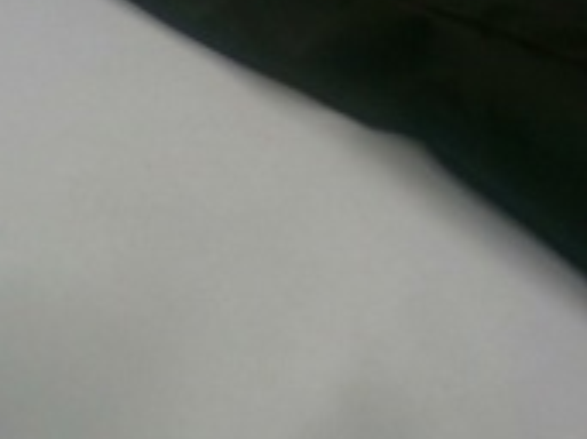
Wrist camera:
1. Depth of the spot at x=581, y=293 from the viewer? (Unit: cm)
21.6
2. From the viewpoint of this shot, is the spot at x=94, y=330 under 33cm away? (Y/N)
Y
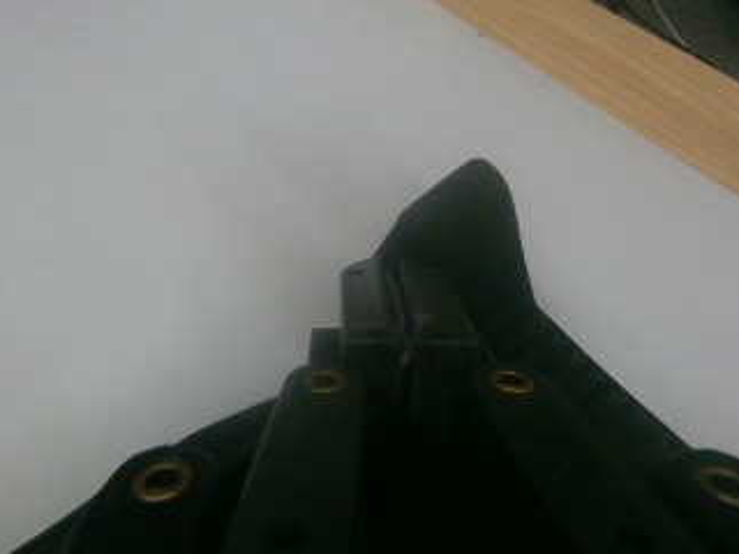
3. Depth of the spot at x=576, y=331 from the viewer? (Unit: cm)
16.4
4. From the viewpoint of this shot, is the spot at x=670, y=382 under 30cm away? (Y/N)
Y
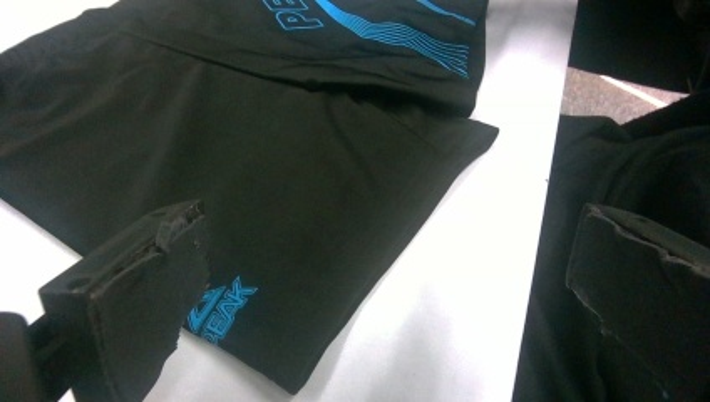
5. Depth of the spot at x=416, y=216 from the viewer? (Unit: cm)
20.6
6. From the viewpoint of this shot, is the spot at x=61, y=196 under 30cm away? (Y/N)
Y
